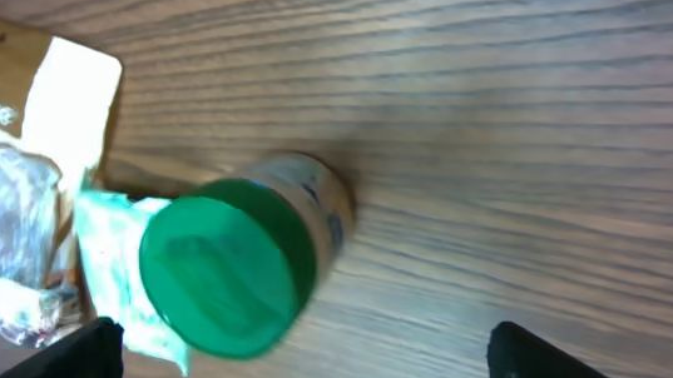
Can you tell me which is farther away, the smooth green plastic lid near 227,269 or pixel 569,223?
pixel 569,223
How far away does the jar near 320,204 sit from the point where this was shot? Round it. Don't use digits.
seventeen centimetres
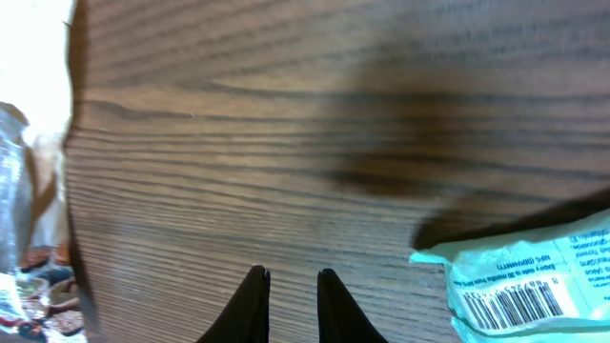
Can you tell me which is farther away, the green packet near 519,290 or pixel 56,262?
pixel 56,262
How far away does pixel 208,306 sit from the point where this was shot? Round it. Don't use digits.
seventeen centimetres
